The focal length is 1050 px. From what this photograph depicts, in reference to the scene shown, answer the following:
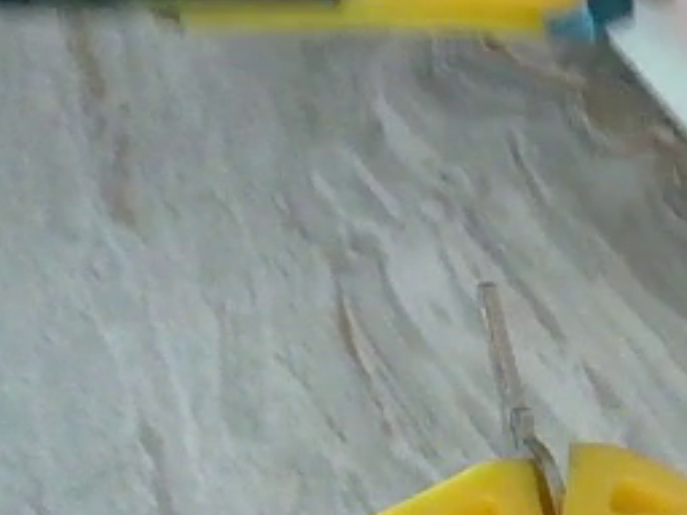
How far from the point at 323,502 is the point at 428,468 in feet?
0.084

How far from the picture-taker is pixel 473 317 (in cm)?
23.7

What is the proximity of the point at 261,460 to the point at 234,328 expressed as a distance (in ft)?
0.117

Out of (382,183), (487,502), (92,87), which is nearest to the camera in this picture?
(487,502)

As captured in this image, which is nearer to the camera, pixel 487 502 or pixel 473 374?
pixel 487 502

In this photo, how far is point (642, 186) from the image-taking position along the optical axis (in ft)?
0.743

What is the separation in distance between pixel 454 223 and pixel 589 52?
0.054 m

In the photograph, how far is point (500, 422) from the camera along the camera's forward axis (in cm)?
22.4

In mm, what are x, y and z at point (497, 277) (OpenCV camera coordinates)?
(35, 5, 238)

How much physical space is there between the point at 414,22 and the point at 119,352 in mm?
182

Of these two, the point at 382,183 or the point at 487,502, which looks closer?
the point at 487,502

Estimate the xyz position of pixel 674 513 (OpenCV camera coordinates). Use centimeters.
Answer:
(2.5, 1.9, 7.9)

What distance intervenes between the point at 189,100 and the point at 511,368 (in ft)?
0.469

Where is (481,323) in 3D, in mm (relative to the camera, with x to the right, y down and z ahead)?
(31, 14, 235)

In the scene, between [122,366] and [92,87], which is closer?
[122,366]

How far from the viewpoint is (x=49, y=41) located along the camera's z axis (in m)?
0.368

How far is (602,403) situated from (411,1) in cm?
11.6

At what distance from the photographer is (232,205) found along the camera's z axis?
0.291 m

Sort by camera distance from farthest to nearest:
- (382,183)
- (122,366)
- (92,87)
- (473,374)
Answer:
1. (92,87)
2. (122,366)
3. (382,183)
4. (473,374)

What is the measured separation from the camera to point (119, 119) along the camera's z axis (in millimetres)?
331

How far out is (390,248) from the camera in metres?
0.257

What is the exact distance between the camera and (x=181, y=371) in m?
0.277

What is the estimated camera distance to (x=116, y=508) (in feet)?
0.886
